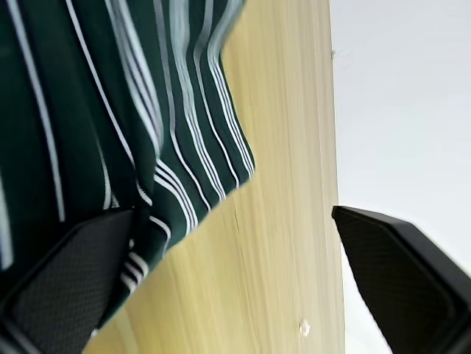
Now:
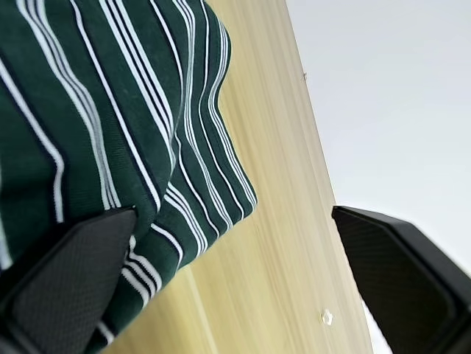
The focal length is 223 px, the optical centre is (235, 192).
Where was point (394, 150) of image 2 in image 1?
[390, 156]
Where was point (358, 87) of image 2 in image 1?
[367, 80]
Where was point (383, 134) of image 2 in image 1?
[383, 137]
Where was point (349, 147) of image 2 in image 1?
[344, 145]
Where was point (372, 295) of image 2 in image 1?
on the gripper
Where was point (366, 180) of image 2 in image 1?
[355, 182]
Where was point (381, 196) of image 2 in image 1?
[366, 201]
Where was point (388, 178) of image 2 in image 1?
[378, 183]
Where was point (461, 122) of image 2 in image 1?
[465, 138]
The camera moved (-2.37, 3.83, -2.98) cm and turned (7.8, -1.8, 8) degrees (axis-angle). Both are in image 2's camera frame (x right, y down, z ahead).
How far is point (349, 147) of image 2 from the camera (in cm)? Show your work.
Match in image 1: (344, 145)
Lens distortion: small
With the camera's turn undone = (344, 145) rotated by (-7.8, 1.8, -8) degrees = (345, 160)
Shift in y = 160 - 147 = 13 px
Pixels from centre = 160 - 192 = -32 px
Depth = (focal length · move down - pixels from centre · move ahead) / shift = (223 · 3.83 - (-32) · (-2.98)) / 13 = (854.09 - 95.36) / 13 = 758.73 / 13 = 58.4 cm
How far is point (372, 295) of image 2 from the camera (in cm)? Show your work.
Match in image 1: it moves with the camera, so can't triangulate
Depth ≈ 7.3 cm
